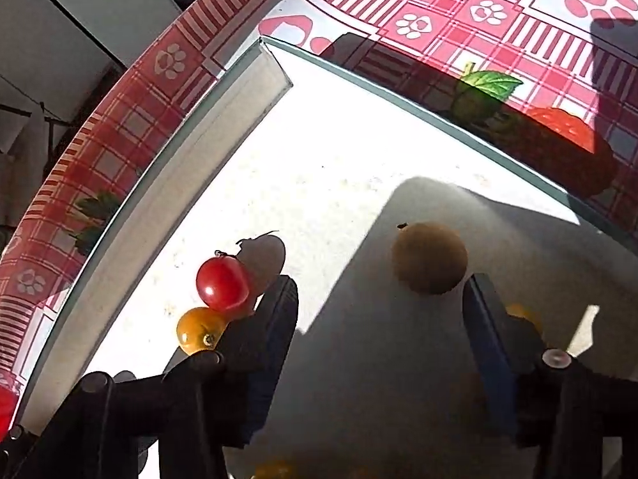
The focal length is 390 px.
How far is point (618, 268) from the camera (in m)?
0.115
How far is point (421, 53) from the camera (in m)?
0.185
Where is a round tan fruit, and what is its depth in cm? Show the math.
Location: (428, 252)
Opposite edges: (391, 258), (467, 258)
Size in the image = 467 - 391 = 76 px
Physical size ≈ 2.7 cm
Distance = focal length * physical size / size in the image = 390 * 2.7 / 76 = 13.9 cm
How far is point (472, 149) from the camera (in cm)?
12.8
